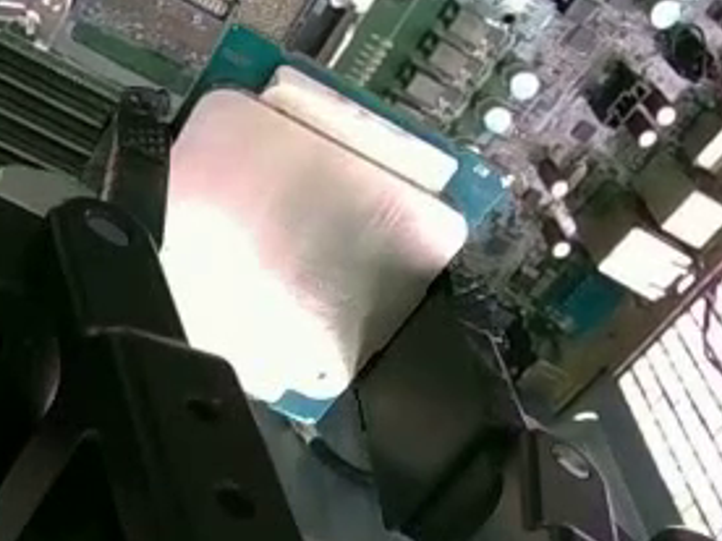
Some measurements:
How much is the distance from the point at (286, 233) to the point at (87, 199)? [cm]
4.0 cm

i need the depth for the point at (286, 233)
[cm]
14.6 cm

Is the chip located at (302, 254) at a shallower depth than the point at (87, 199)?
no

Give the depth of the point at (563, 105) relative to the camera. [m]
0.319 m

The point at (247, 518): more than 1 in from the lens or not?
yes

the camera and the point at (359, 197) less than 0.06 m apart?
no

